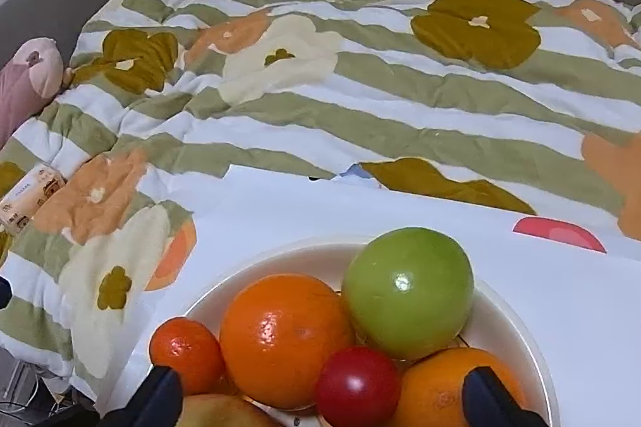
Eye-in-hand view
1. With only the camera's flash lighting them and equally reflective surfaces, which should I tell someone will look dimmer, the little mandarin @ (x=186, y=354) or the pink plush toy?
The pink plush toy.
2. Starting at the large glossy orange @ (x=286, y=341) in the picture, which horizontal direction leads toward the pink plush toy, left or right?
Left.
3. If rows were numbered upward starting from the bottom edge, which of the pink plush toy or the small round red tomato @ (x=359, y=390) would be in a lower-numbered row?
The small round red tomato.
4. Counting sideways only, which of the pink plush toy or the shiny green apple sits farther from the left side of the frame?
The shiny green apple.
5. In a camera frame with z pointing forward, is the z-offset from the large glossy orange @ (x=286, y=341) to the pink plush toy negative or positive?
Positive.
